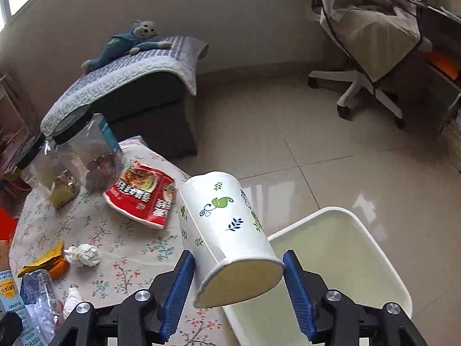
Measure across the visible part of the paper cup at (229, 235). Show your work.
Physical span ≈ 8.6 cm
Opposite edges: (219, 172), (241, 301)
Span in pixels = √((241 − 219)² + (301 − 172)²) = 131 px
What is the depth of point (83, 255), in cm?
25.7
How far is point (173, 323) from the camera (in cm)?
7.2
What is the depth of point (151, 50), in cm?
53.7
